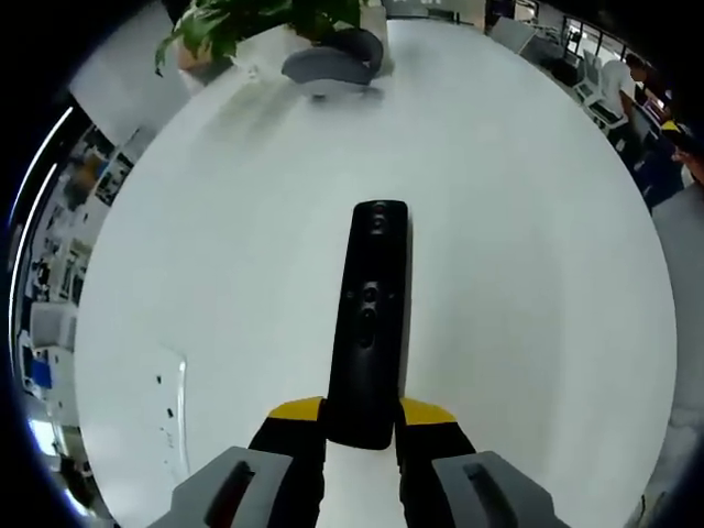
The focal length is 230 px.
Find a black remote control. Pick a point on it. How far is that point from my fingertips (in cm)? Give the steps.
Where the fingertips would meet: pixel (359, 372), depth ~ 12.4 cm
Black remote control: pixel (360, 409), depth ~ 10.2 cm
Ahead = object depth - fingertip depth = 10.2 - 12.4 = -2.2 cm
Right of the fingertips ~ 0.1 cm
Down from the fingertips ~ 1.1 cm
Straight-line distance = sqrt(ahead**2 + right**2 + down**2) = sqrt((-2.2)**2 + 0.1**2 + 1.1**2) = 2.5 cm
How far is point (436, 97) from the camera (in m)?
0.203
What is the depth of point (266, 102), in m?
0.258
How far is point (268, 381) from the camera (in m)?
0.132
